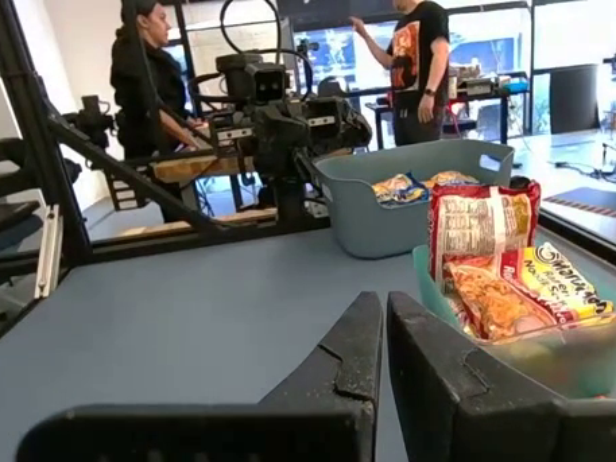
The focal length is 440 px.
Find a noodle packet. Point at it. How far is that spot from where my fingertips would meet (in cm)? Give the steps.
Where the fingertips would meet: pixel (394, 318), depth ≈ 10.9 cm
Noodle packet: pixel (481, 216), depth ≈ 41.6 cm
Ahead = object depth − fingertip depth = 41.6 − 10.9 = 30.7 cm
Right of the fingertips ≈ 11.2 cm
Down from the fingertips ≈ -4.4 cm
Straight-line distance = √(ahead² + right² + down²) = √(30.7² + 11.2² + (-4.4)²) = 33.0 cm
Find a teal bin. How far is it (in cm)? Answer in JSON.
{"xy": [572, 358], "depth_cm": 30.7}
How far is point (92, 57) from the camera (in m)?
4.58
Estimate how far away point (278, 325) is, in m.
0.50
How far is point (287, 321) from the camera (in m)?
0.51
